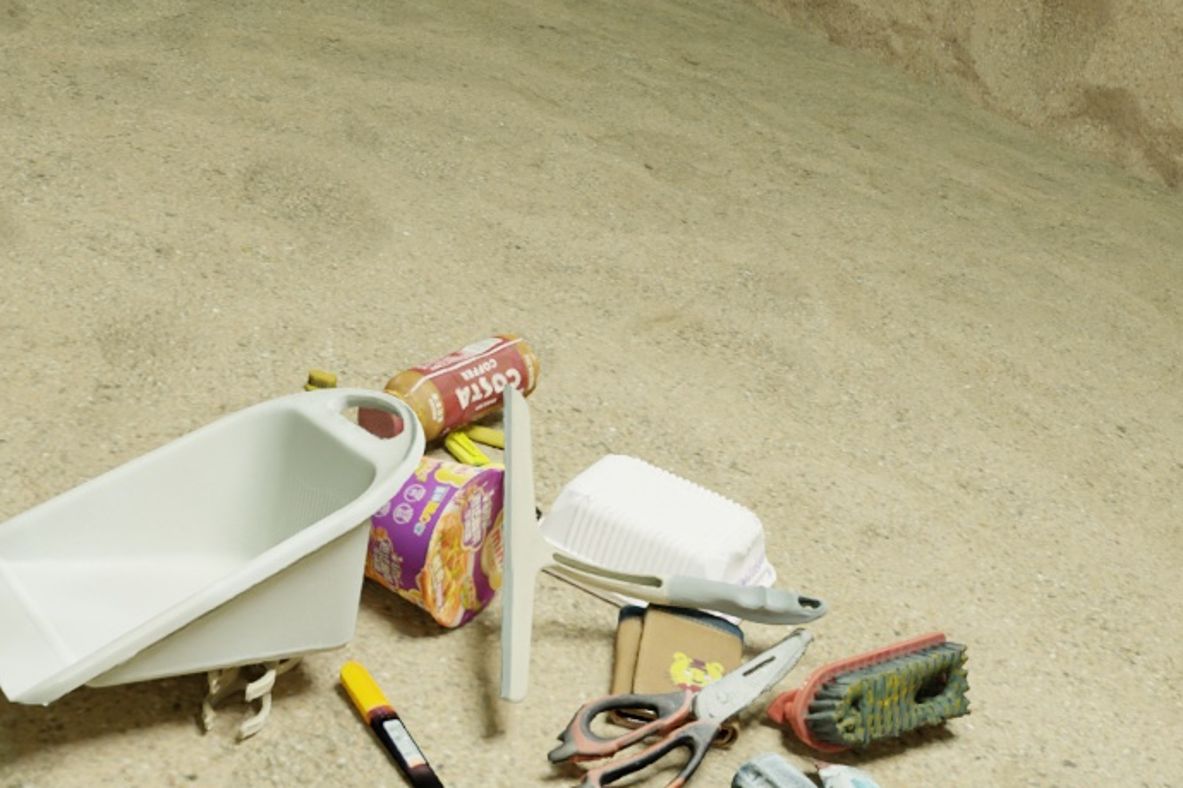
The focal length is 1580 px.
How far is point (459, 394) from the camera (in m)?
1.220
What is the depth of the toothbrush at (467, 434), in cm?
128.6
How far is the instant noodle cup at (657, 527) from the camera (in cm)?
117.4
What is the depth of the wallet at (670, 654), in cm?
105.6
